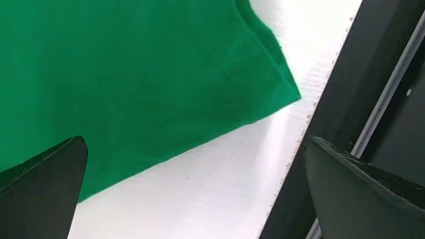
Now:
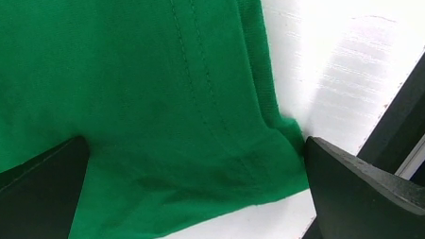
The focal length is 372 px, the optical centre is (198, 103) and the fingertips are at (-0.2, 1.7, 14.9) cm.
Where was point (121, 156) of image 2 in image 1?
[123, 78]
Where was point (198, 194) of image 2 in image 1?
[194, 113]
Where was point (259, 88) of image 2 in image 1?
out of view
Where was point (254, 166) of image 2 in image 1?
[239, 81]
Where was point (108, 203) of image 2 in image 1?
[114, 126]
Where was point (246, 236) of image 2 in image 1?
[240, 159]
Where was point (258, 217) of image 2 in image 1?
[250, 137]
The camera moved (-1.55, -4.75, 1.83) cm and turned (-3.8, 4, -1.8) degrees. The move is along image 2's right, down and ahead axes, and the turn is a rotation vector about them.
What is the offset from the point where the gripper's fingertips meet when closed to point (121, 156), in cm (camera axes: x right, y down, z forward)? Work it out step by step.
In image 1: (123, 78)
Lens distortion: small
Without the rotation = (123, 78) rotated by (3.8, -4, 1.8) degrees = (96, 50)
Shift in y = 50 − 156 = -106 px
Pixels from centre = 50 − 103 = -53 px
Depth = (focal length × move down − pixels from centre × move ahead) / shift = (372 × (-4.75) − (-53) × 1.83) / (-106) = (-1767 − (-96.99)) / (-106) = -1670.01 / (-106) = 15.8 cm
Right of the camera = (x − centre x) × depth / focal length = (121 − 198) × 15.8 / 372 = -3.3 cm
Down from the camera = (y − centre y) × depth / focal length = (156 − 103) × 15.8 / 372 = 2.3 cm
Offset = (right, down, depth) − fingertips = (-3.3, 2.3, 15.8) − (-0.2, 1.7, 14.9) = (-3.1, 0.6, 0.9) cm
Would closing now pinch that exact spot? maybe
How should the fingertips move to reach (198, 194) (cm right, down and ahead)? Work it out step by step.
In image 1: (194, 113)
Lens distortion: small
Without the rotation = (194, 113) rotated by (3.8, -4, 1.8) degrees = (168, 88)
Shift in y = 88 − 194 = -106 px
Pixels from centre = 88 − 103 = -15 px
Depth = (focal length × move down − pixels from centre × move ahead) / shift = (372 × (-4.75) − (-15) × 1.83) / (-106) = (-1767 − (-27.45)) / (-106) = -1739.55 / (-106) = 16.4 cm
Right of the camera = (x − centre x) × depth / focal length = (198 − 198) × 16.4 / 372 = 0.0 cm
Down from the camera = (y − centre y) × depth / focal length = (194 − 103) × 16.4 / 372 = 4.0 cm
Offset = (right, down, depth) − fingertips = (0.0, 4.0, 16.4) − (-0.2, 1.7, 14.9) = (0.2, 2.3, 1.5) cm
Would closing now pinch that exact spot? no
